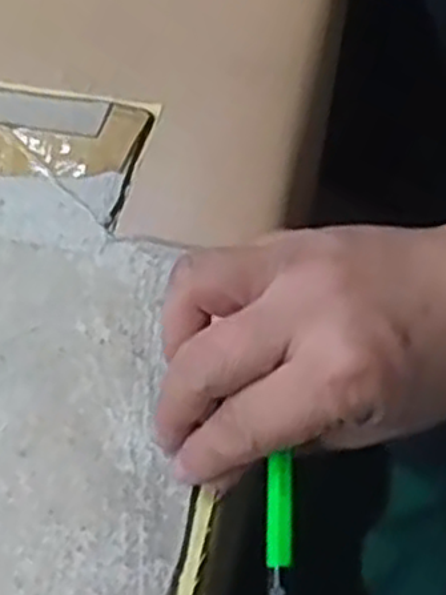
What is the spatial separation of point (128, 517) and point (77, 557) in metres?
0.020

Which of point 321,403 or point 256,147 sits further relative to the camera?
point 256,147

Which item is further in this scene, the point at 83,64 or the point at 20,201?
the point at 83,64

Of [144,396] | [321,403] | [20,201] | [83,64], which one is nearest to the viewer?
[321,403]

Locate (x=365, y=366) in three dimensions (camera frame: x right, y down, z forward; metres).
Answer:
(0.038, 0.019, 0.243)

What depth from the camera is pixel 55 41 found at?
1.275 ft

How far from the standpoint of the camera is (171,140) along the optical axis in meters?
0.356

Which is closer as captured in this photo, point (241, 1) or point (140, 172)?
point (140, 172)

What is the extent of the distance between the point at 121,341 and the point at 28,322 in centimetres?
3.6

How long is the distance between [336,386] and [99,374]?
9.7 cm

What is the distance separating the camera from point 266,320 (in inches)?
10.16

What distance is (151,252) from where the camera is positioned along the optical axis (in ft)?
1.079

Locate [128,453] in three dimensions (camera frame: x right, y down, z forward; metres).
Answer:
(-0.031, 0.052, 0.296)

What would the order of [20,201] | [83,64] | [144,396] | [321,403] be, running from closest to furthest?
[321,403]
[144,396]
[20,201]
[83,64]

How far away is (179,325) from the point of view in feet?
0.884

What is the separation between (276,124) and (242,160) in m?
0.022

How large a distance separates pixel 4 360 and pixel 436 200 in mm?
308

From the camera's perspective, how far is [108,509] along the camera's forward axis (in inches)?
11.33

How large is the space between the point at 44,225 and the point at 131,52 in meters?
0.093

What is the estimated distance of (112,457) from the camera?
296mm

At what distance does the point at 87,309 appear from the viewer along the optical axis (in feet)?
1.050

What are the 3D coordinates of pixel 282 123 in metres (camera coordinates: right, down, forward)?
(0.024, -0.071, 0.359)

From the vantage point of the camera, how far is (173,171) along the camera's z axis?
1.146 feet
